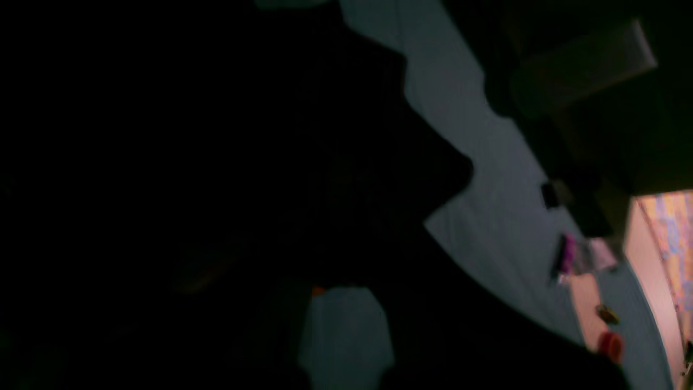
Need depth of pixel (682, 175) from the camera. Measure in mm. Answer: 493 millimetres.
Need depth of pixel (642, 209) from the camera. Measure in mm. Answer: 600 millimetres.
Need depth of pixel (564, 274) from the camera. Measure in mm. Answer: 388 millimetres.
Need depth of pixel (636, 201) from the camera. Measure in mm. Answer: 591 millimetres.
Need depth of pixel (685, 258) from the camera. Measure in mm. Answer: 704 millimetres.
Need depth of pixel (635, 286) from the camera. Measure in mm. Answer: 524 millimetres.
Find the distance between pixel (497, 247) and the camera. Measure in mm. Answer: 329 millimetres.
